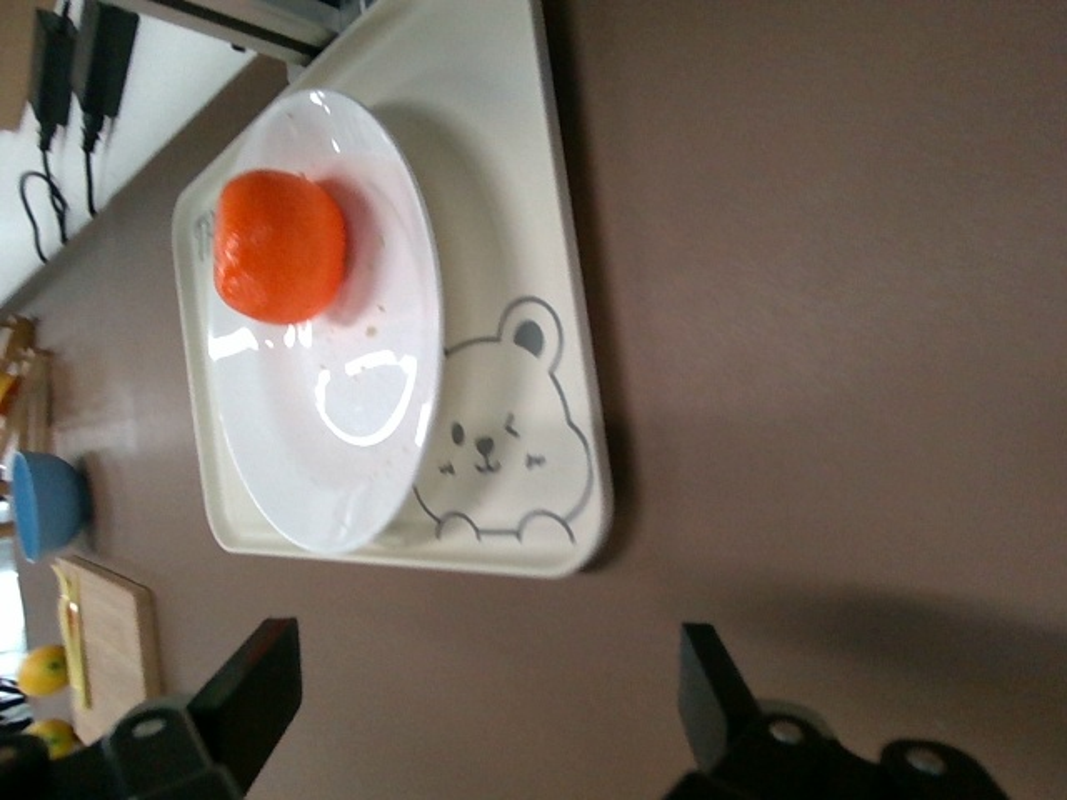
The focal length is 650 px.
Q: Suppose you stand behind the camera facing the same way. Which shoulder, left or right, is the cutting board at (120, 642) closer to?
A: Left.
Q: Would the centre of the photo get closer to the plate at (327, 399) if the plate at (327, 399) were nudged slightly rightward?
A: Yes.
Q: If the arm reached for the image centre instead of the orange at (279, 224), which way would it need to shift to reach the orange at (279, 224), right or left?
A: Left.
